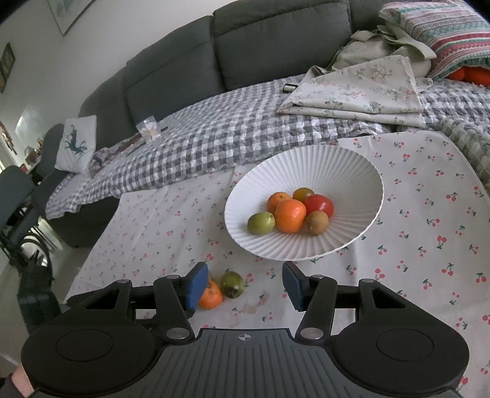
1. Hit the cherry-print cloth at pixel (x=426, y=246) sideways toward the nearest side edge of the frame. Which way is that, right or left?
right
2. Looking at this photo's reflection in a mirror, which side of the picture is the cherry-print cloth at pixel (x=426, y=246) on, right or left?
left
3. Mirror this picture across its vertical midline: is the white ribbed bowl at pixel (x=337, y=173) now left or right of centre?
left
